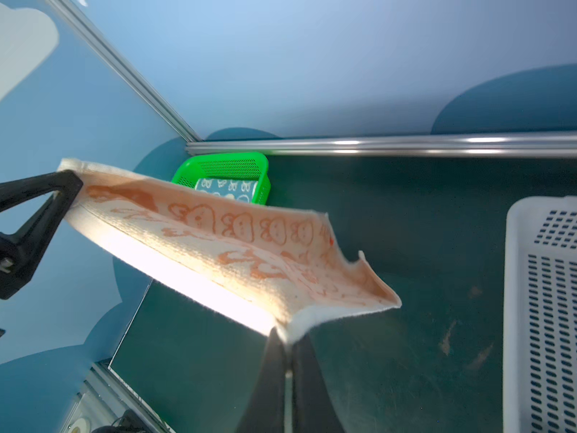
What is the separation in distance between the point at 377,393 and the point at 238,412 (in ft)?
0.929

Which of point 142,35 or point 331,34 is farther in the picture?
point 142,35

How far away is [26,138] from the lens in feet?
1.800

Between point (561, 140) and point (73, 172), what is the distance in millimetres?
680

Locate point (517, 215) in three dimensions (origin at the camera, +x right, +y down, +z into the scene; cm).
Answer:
(35.3, -0.2, 38.2)

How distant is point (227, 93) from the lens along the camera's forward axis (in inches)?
25.07

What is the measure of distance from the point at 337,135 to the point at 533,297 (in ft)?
1.575

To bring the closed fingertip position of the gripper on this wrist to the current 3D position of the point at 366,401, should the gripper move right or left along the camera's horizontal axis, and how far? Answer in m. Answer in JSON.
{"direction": "right", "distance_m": 0.139}

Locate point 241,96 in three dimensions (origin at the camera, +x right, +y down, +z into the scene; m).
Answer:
(-0.126, -0.301, 0.627)

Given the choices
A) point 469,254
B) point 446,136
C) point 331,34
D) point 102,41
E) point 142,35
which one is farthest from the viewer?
point 102,41

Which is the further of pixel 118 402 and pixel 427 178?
pixel 118 402

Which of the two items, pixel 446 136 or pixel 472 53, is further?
pixel 446 136

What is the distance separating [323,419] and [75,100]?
0.854 m

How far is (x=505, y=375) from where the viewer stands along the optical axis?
0.316 meters

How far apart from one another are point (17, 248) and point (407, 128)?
2.025 feet

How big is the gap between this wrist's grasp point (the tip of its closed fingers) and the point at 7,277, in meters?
0.197

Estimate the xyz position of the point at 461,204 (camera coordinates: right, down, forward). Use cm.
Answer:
(36.0, -2.5, 51.2)

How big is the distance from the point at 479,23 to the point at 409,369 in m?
0.513

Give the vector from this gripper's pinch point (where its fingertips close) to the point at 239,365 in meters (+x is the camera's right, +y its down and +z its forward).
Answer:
(-0.107, 0.267, 0.463)

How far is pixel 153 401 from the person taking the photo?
0.611 m

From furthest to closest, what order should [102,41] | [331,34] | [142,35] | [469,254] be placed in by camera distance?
[102,41] → [142,35] → [469,254] → [331,34]

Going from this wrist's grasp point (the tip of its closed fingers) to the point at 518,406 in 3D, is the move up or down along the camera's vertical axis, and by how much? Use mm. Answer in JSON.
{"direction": "down", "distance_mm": 162}

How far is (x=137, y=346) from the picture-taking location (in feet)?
2.315

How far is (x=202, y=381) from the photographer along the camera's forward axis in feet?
1.899

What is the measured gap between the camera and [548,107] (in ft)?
1.305

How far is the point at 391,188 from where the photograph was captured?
23.29 inches

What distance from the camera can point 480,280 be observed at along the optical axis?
1.468ft
